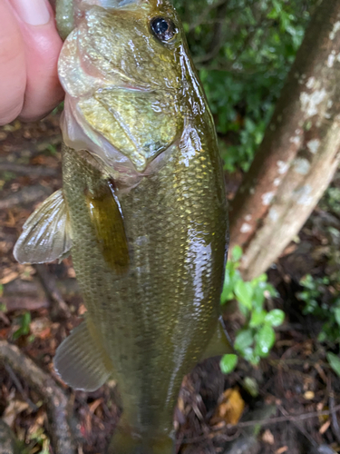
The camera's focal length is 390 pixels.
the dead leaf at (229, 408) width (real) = 4.2 cm.
